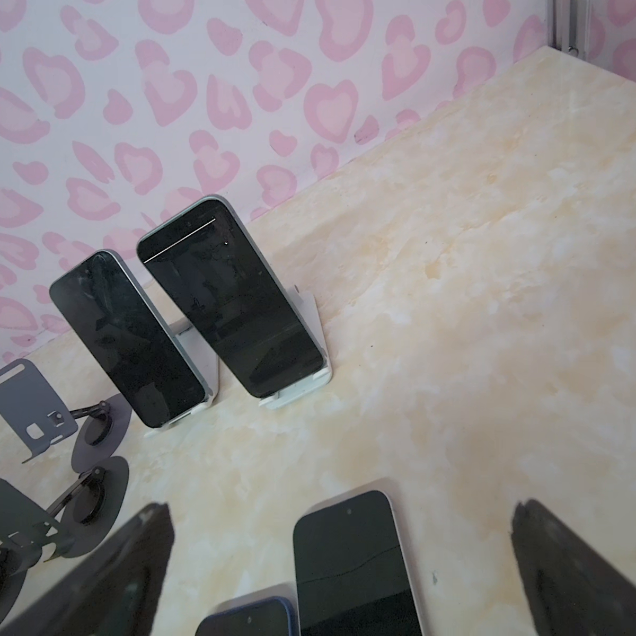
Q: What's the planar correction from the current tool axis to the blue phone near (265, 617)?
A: 4.4 cm left; 15.7 cm down
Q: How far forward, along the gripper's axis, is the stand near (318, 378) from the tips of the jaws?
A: roughly 18.0 cm
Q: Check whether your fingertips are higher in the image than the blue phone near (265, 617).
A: yes
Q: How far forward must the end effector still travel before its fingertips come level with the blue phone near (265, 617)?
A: roughly 5.4 cm
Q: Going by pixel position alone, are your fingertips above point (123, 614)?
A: yes
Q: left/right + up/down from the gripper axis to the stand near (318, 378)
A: 1.8 cm left; 8.4 cm down
